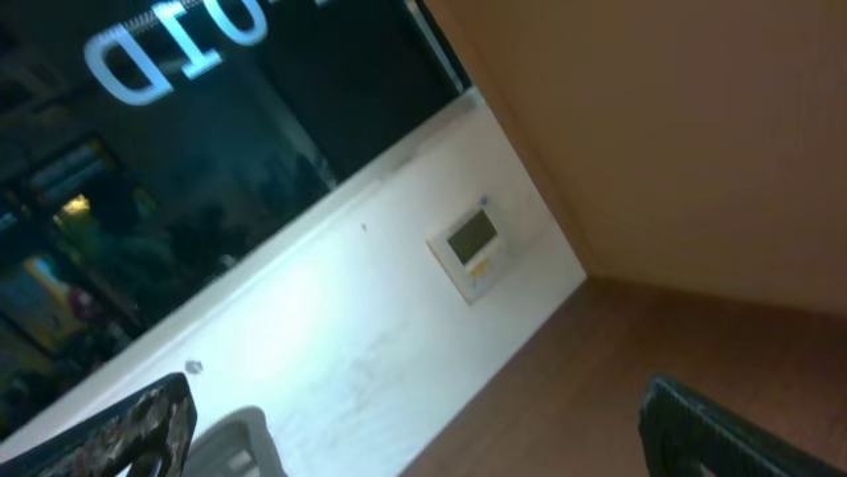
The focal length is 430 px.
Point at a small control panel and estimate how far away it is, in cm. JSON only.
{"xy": [473, 252], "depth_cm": 67.1}
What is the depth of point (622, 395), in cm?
55.0
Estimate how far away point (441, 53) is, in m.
0.739
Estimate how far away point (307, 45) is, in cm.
69.0
